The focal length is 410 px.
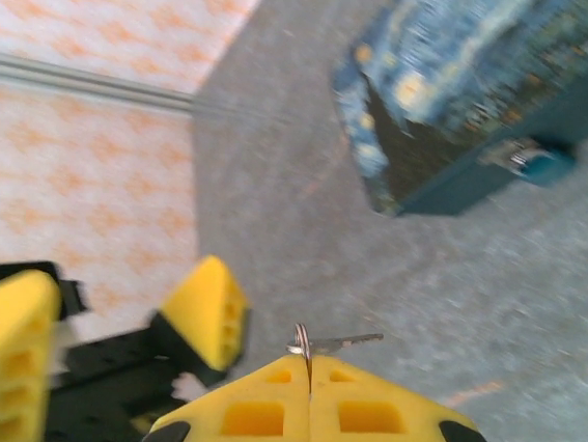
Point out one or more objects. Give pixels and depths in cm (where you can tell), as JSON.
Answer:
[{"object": "key", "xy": [341, 341]}, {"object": "padlock", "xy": [536, 162], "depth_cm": 21.9}]

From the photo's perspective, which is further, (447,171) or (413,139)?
(413,139)

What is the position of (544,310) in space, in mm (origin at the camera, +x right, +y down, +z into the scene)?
(155, 55, 241)

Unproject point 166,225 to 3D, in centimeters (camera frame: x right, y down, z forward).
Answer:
(-25.1, 0.9, 81.1)

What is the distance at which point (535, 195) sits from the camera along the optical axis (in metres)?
0.25

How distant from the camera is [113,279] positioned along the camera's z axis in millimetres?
737

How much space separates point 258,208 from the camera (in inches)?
22.35

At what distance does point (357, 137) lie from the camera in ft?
0.92

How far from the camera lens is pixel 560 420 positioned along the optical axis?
231mm

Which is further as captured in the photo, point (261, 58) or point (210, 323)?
point (261, 58)

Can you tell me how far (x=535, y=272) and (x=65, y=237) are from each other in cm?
71.9

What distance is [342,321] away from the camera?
0.40m

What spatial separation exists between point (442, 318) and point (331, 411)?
26.4cm

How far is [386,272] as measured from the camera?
35.6 cm

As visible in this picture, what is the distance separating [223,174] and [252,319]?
9.68 inches

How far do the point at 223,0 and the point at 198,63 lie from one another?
0.17 meters

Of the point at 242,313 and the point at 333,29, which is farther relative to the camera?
the point at 333,29

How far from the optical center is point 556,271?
0.24m
